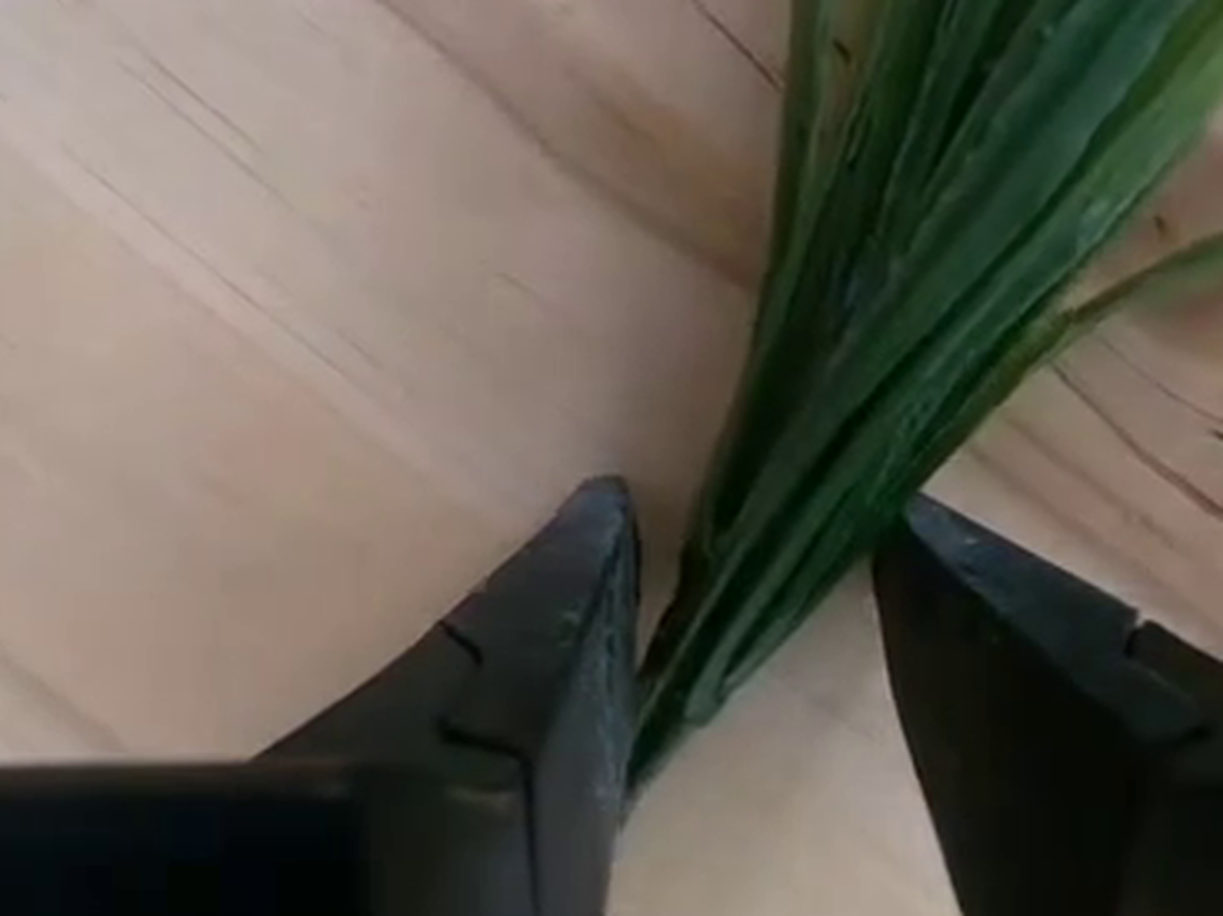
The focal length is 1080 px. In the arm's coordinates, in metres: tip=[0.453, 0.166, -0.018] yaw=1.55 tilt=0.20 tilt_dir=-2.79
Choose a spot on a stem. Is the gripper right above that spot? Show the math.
Stem: pixel (744, 587)
Where the gripper would land: (772, 522)
Gap right in the picture ~ -0.003 m
Gap up in the picture ~ -0.001 m
Picture right, in the arm's axes = (cos(yaw), sin(yaw)) = (cos(1.55), sin(1.55)) = (0.021, 1.000)
Picture up, in the arm's axes = (-sin(yaw), cos(yaw)) = (-1.000, 0.021)
Move = gap right * picture right + gap up * picture up = -0.003 * (0.021, 1.000) + (-0.001) * (-1.000, 0.021) = (0.001, -0.003) m
Target = tip + move = (0.453, 0.166) + (0.001, -0.003) = (0.454, 0.163) m
Length of the move = sqrt(0.001**2 + (-0.003)**2) = 0.003 m
Lined up (within 0.02 m)? 0.003 < 0.02, so yes
